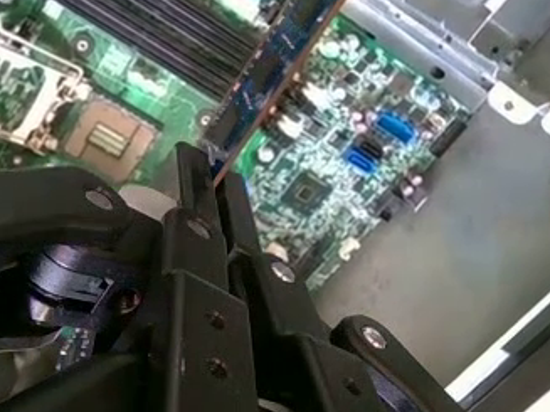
Which is nearer to us in this shot, the surface at (71, 301) or the surface at (312, 269)? Reply in plain English. Depth-wise, of the surface at (71, 301) and the surface at (312, 269), the nearer is the surface at (71, 301).
What distance is the surface at (367, 197) from the camera at? Reply in plain English. The z-distance from the camera to the surface at (367, 197) is 39.0 cm.
What is the depth value of the surface at (212, 162)? Reply in plain English. The z-distance from the camera to the surface at (212, 162) is 16.0 cm.
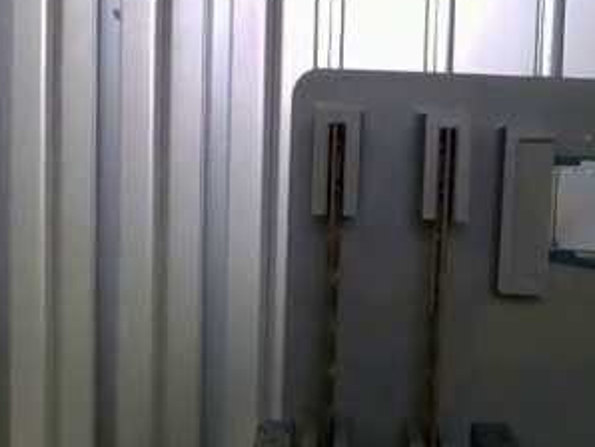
What distance is the surface at (18, 338) from the camera at? Reply in plain English. The z-distance from the camera to the surface at (18, 338) is 29.6 cm.
What is the depth value of the surface at (332, 414)? Reply in plain English. The z-distance from the camera to the surface at (332, 414) is 28.0 cm.
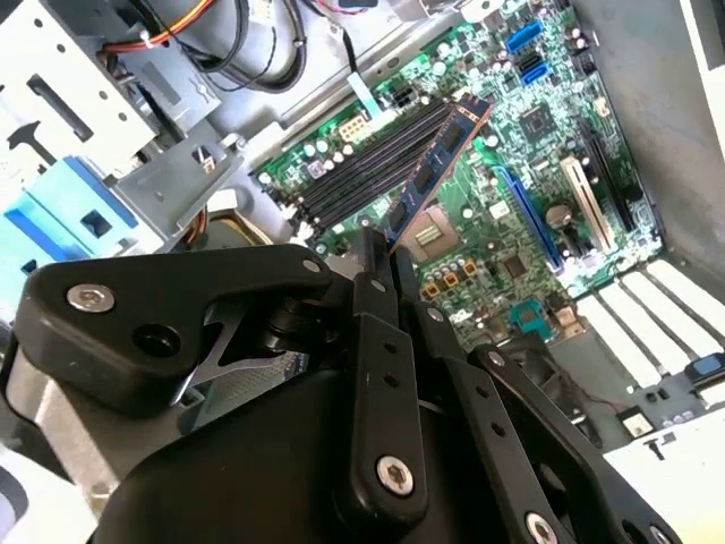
What distance is the surface at (419, 52) from the camera at? Reply in plain English. The z-distance from the camera to the surface at (419, 52) is 30.6 cm.
What is the depth value of the surface at (454, 151)? Reply in plain English. The z-distance from the camera to the surface at (454, 151) is 14.0 cm.
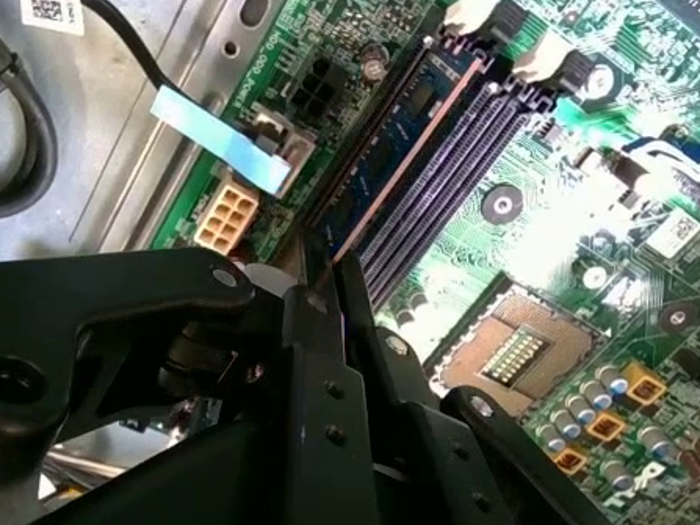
What distance is the surface at (470, 94) from the camera at? Reply in plain English. The z-distance from the camera to the surface at (470, 94) is 16.3 cm.
What is the depth value of the surface at (672, 260)? Reply in plain English. The z-distance from the camera to the surface at (672, 260) is 19.8 cm.
